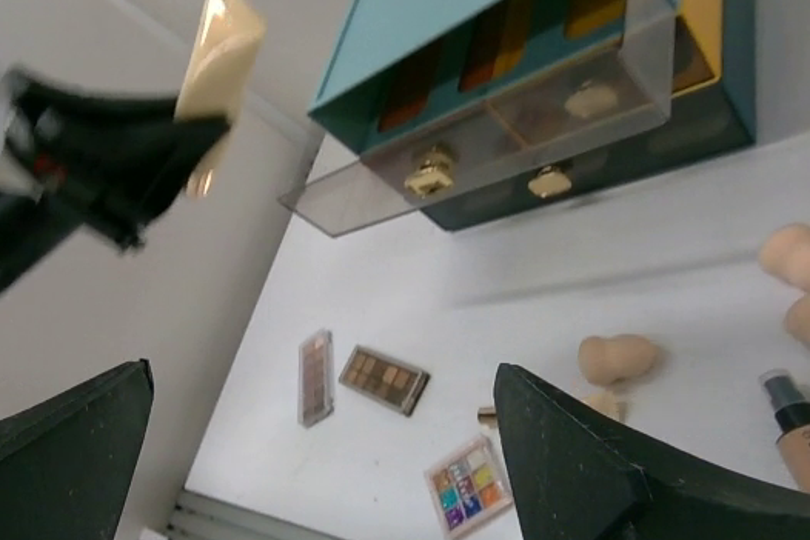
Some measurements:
1. Quick one, camera's view: which side of the square multicolour palette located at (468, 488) is closer to the gripper, right or left?
Left.
2. Suppose a fan blew on the beige tube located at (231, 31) from the side that faces the centre of the picture. Which way would it get pushed, left or right?
Left.
3. Which side should I shove the beige tube from, left or right, so it slides out of the frame across the closer side edge?
Right.
4. Sliding a ruler held flat across the picture from its top edge downward, which of the beige tube or the square multicolour palette does the ruler reach first?
The beige tube.
5. A robot reported the beige tube as the less distant object compared with the square multicolour palette. Was that report accurate?
Yes.
6. Sorting the square multicolour palette and the beige tube by pixel row counted from the top, smallest first, which ends up first in the list: the beige tube or the square multicolour palette?
The beige tube.
